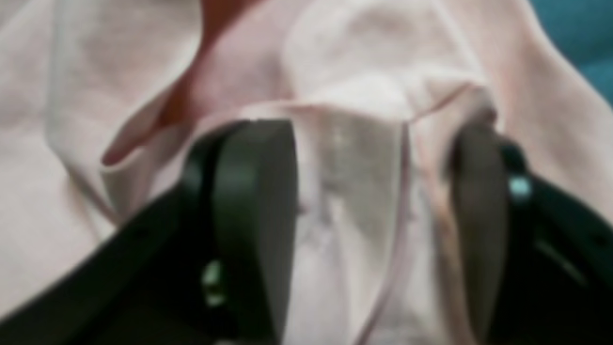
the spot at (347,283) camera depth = 10.2 centimeters.
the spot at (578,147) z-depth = 10.4 centimeters.
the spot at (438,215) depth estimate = 10.0 centimeters.
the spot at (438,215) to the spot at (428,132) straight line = 1.7 centimeters.
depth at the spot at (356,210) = 10.4 centimeters.
